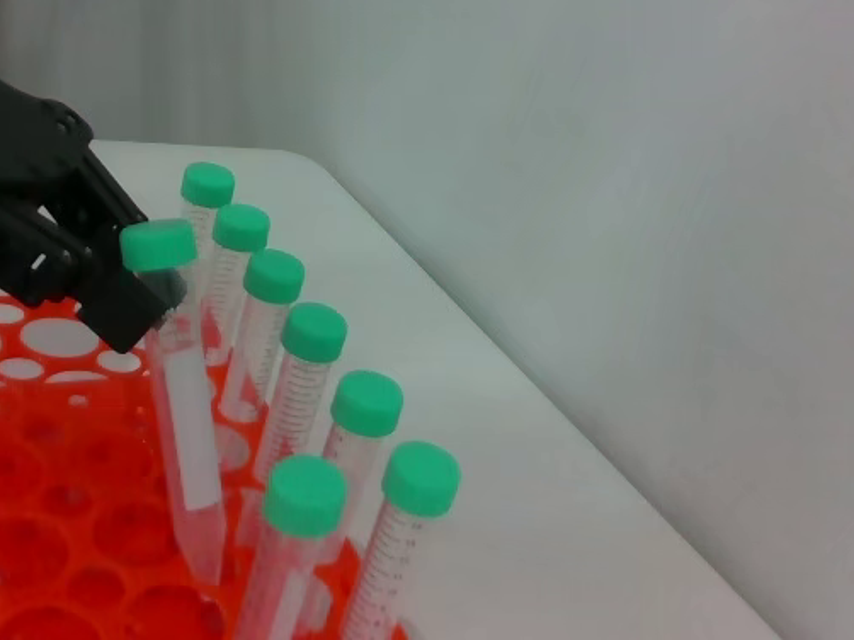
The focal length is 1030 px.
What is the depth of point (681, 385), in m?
0.484
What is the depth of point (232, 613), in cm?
31.1
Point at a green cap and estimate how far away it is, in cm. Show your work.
Location: (307, 491)
Endpoints: (295, 534), (316, 457)
Apparent size = sqrt((316 - 295)^2 + (534 - 457)^2) = 80 px
Physical size: about 2.0 cm
Depth = focal length * physical size / apparent size = 1030 * 2.0 / 80 = 25.8 cm
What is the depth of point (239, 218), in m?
0.387
